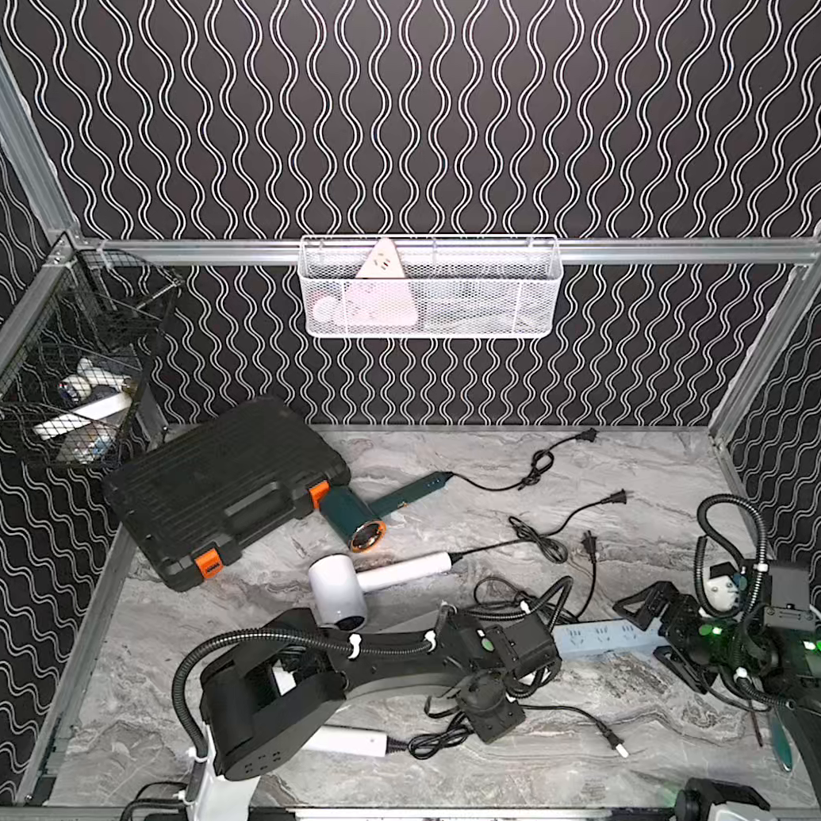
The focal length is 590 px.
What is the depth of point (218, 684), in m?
0.505
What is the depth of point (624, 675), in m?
0.901
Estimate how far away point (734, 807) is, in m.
0.644
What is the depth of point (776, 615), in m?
0.602
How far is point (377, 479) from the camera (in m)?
1.148
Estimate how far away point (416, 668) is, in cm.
55.4
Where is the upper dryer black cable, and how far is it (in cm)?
(547, 542), 103.7 cm
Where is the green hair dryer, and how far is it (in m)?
(360, 522), 0.994 m
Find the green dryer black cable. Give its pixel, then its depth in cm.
(542, 460), 117.4 cm
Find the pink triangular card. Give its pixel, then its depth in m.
(380, 294), 0.874 m
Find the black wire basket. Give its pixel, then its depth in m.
(64, 385), 0.854 m
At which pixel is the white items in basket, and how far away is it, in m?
(97, 401), 0.775 m
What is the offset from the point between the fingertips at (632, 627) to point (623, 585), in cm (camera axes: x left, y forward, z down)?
-6.1, 20.2, -2.3
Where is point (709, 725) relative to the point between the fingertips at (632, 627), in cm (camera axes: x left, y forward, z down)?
-13.4, 5.9, 15.6
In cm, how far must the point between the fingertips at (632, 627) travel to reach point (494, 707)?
22.1
